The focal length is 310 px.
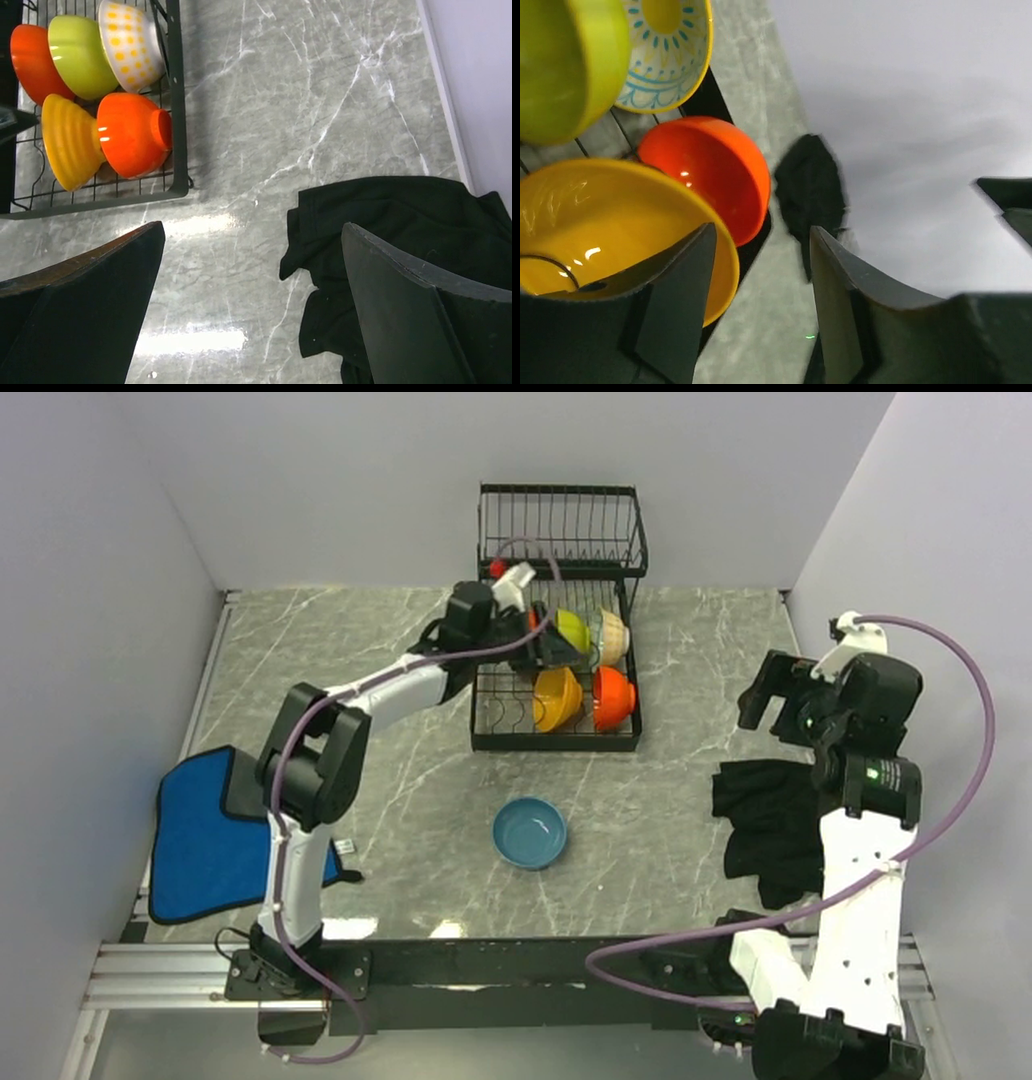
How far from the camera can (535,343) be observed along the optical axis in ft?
0.144

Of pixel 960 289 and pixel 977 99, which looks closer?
pixel 977 99

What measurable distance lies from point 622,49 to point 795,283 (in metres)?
0.425

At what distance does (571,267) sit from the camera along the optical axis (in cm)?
19.1

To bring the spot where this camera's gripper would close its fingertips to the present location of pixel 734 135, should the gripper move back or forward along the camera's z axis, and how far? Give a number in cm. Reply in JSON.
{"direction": "forward", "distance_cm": 7.0}

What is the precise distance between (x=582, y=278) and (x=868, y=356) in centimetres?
19.4

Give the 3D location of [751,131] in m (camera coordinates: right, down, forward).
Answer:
(-0.032, -0.088, 0.436)

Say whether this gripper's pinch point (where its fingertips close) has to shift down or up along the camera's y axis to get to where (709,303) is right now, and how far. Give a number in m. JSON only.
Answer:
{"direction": "down", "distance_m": 0.047}

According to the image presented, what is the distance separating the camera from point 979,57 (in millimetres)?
494

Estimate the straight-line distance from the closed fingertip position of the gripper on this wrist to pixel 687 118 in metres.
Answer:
0.112

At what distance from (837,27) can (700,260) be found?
1.781 ft

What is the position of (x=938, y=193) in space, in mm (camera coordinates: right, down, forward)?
(338, 0, 645)

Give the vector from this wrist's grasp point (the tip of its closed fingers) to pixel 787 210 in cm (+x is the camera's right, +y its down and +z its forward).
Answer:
(2.5, 0.8, 32.9)

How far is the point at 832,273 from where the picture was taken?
0.092 meters

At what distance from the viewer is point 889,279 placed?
0.085 metres

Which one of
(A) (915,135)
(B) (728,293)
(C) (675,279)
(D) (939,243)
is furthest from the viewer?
(D) (939,243)

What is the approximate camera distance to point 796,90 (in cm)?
59.8

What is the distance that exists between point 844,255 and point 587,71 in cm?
12.5

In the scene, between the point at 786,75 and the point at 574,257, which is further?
the point at 786,75

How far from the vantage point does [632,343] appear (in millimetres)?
65

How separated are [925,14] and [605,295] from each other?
1.929ft

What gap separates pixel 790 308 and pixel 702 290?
0.385 meters

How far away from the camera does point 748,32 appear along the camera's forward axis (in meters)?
0.461

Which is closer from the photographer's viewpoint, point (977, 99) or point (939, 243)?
point (977, 99)

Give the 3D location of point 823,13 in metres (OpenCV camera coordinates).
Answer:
(0.083, -0.312, 0.535)

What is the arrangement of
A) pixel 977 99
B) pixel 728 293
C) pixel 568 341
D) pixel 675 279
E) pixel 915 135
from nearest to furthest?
pixel 568 341 < pixel 675 279 < pixel 728 293 < pixel 977 99 < pixel 915 135

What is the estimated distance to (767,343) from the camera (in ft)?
1.354
